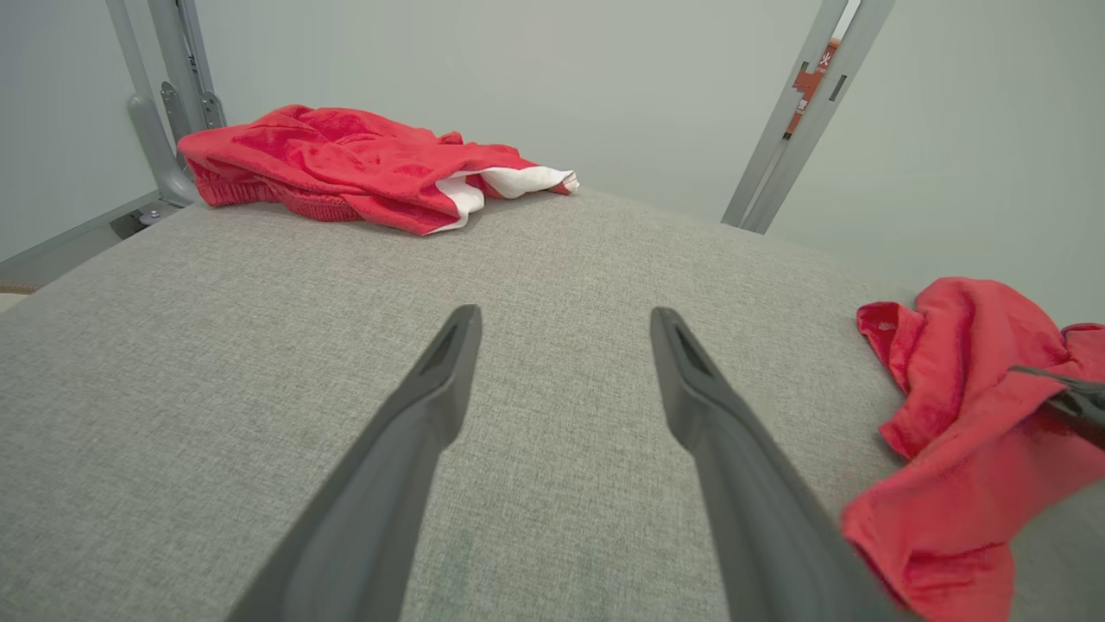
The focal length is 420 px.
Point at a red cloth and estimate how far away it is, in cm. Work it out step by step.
Pixel: (339, 162)
Opposite edges: (180, 143), (529, 191)
Size in pixels = sqrt((529 - 180)^2 + (191 - 143)^2) = 352 px
Actual size: about 25.2 cm
Depth = focal length * actual size / size in pixels = 420 * 25.2 / 352 = 30.1 cm
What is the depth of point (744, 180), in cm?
68.1
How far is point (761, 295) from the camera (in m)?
0.309
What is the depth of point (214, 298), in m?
0.223
